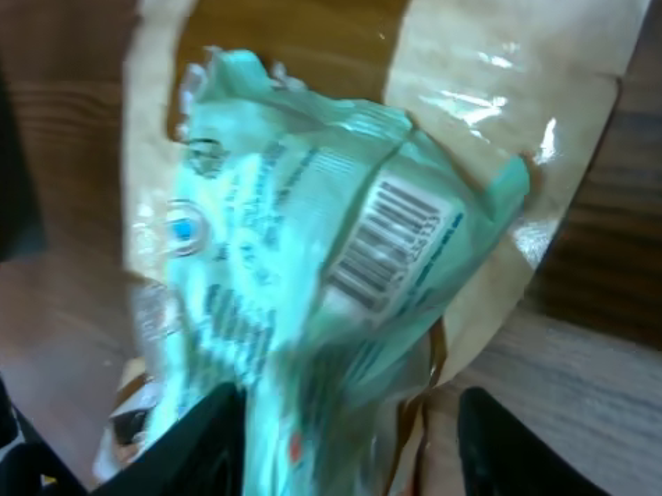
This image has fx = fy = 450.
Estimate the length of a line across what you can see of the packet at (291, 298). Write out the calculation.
True span ≈ 7.7 cm
Opposite edges: (246, 410), (373, 103)
Span in the image = √((373 - 246)² + (410 - 103)²) = 332 px
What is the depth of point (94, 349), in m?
0.34
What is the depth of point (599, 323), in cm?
10.3
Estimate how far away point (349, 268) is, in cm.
9.1
